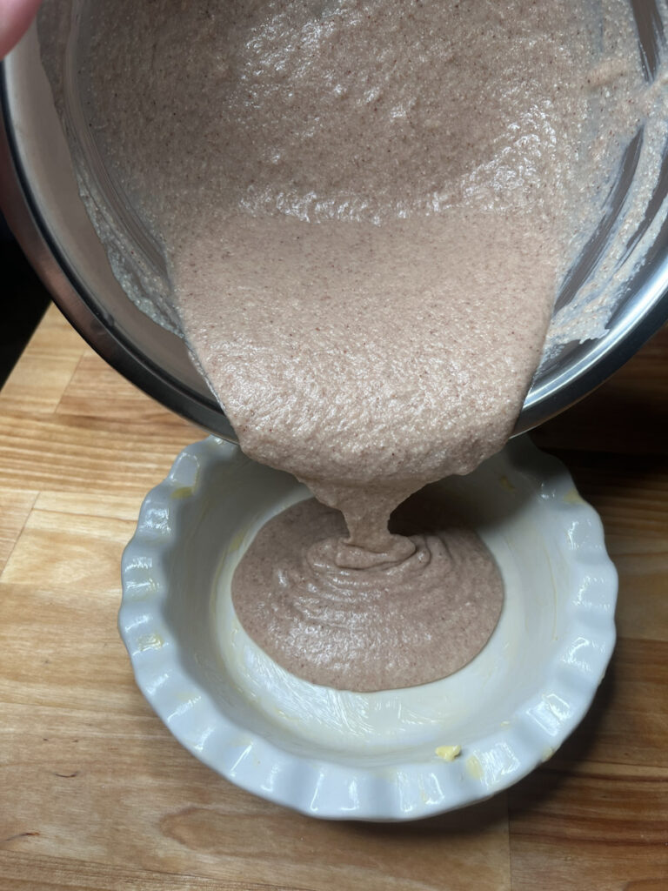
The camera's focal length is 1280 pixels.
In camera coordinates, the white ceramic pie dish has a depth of 686 mm.
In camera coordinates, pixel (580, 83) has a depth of 658 mm.
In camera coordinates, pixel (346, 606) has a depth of 721 mm.
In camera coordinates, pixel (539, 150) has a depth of 677 mm.
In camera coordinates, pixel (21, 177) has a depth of 565 mm.
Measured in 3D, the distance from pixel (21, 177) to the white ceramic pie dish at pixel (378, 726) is 336 mm.
